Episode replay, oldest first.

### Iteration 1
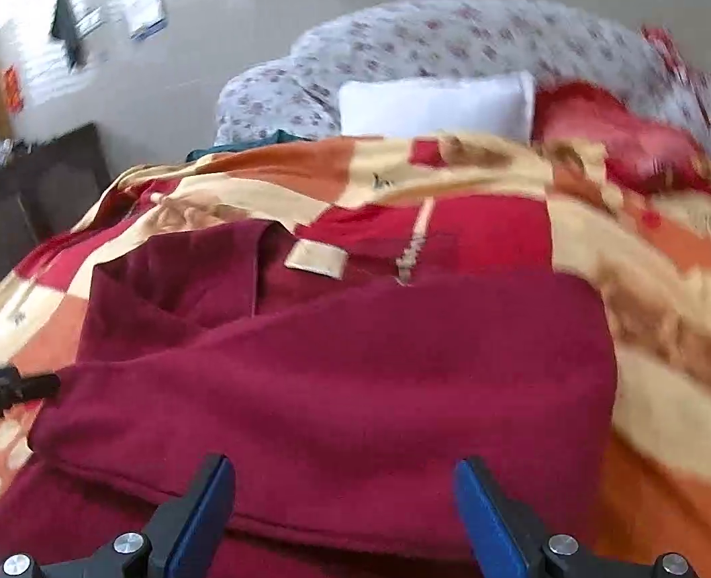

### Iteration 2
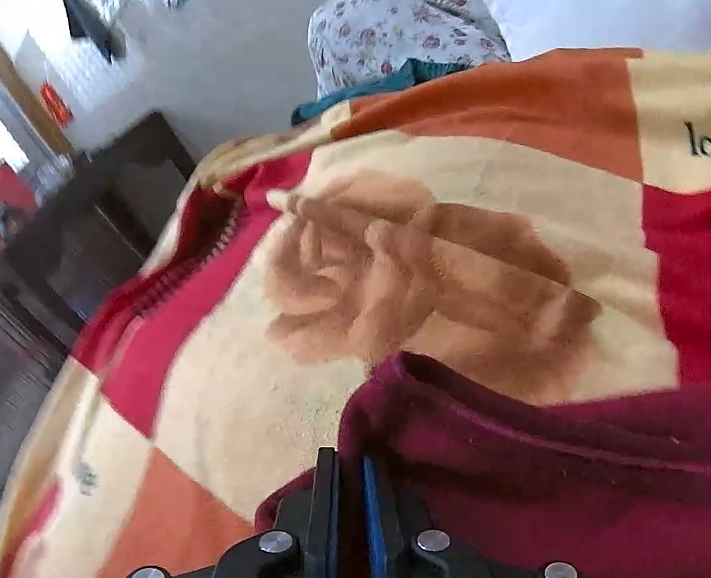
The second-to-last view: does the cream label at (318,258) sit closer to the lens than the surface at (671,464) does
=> no
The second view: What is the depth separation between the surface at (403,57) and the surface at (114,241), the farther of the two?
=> 125.8 centimeters
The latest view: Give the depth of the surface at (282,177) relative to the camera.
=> 34.4 centimeters
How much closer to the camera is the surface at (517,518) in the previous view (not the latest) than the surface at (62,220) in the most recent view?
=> 112.0 centimeters
